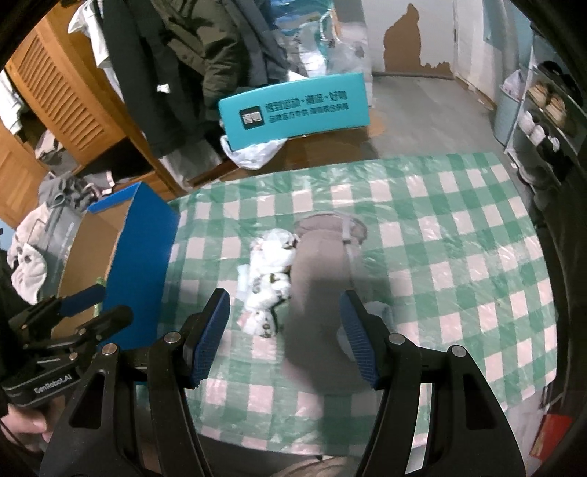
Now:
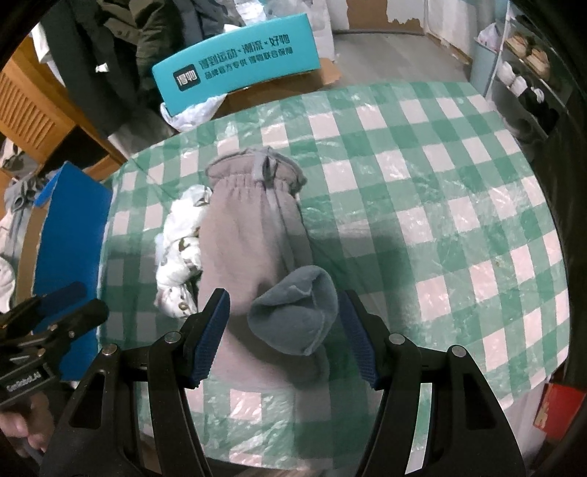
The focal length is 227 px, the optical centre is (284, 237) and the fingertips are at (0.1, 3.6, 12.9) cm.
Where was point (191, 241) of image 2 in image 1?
[280, 276]
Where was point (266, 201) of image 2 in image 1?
[346, 254]
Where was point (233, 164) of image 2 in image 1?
[322, 221]
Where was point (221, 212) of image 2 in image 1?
[313, 258]
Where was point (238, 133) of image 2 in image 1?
[311, 187]
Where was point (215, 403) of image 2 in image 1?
[283, 405]
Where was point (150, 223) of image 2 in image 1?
[228, 253]
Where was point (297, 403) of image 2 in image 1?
[352, 403]
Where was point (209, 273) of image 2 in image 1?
[300, 303]
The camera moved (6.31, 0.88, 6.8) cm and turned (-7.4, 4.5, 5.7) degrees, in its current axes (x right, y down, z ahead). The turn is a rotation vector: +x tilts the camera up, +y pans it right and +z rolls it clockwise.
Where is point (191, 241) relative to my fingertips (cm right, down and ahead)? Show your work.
In image 1: (280, 276)
Lens distortion: too large to triangulate
Estimated depth ≈ 19.5 cm
Right of the camera ≈ -8.5 cm
Down from the camera ≈ 0.4 cm
From the fingertips = (right, down, depth) - fingertips = (-8.5, 0.4, 19.5) - (0.1, 3.6, 12.9) = (-8.6, -3.2, 6.6) cm
Would the fingertips close on that exact spot? no
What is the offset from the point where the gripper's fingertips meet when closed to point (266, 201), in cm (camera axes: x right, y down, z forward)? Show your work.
In image 1: (346, 254)
Lens distortion: small
With the camera's turn undone = (346, 254) rotated by (7.4, -4.5, -5.7) degrees = (327, 219)
Shift in x = 327 - 266 = 61 px
Pixels from centre = 327 - 284 = 43 px
Depth = (focal length * move right - pixels from centre * move ahead) / shift = (227 * 6.31 - 43 * 6.8) / 61 = (1432.37 - 292.4) / 61 = 1139.97 / 61 = 18.7 cm
Right of the camera = (x - centre x) * depth / focal length = (266 - 284) * 18.7 / 227 = -1.5 cm
Down from the camera = (y - centre y) * depth / focal length = (201 - 237) * 18.7 / 227 = -3.0 cm
From the fingertips = (right, down, depth) - fingertips = (-1.5, -3.0, 18.7) - (0.1, 3.6, 12.9) = (-1.6, -6.6, 5.8) cm
Would the fingertips close on that exact spot? no
